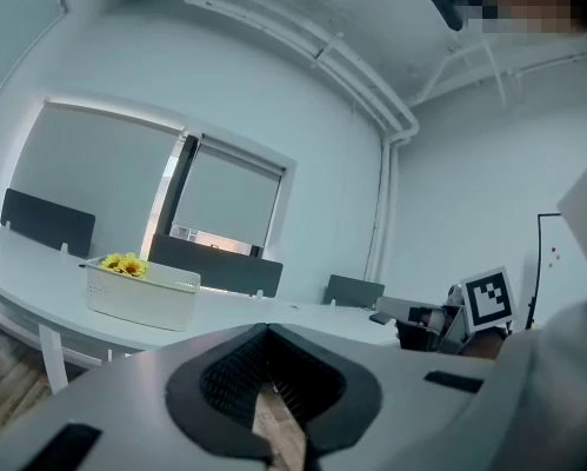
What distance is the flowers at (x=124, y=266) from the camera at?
0.386 m
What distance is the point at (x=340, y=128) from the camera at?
1.585 m
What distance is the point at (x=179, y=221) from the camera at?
1.035 m
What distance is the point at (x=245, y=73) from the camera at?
1.071 m
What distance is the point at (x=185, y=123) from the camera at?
0.934 m
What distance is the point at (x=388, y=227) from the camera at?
1.827 m
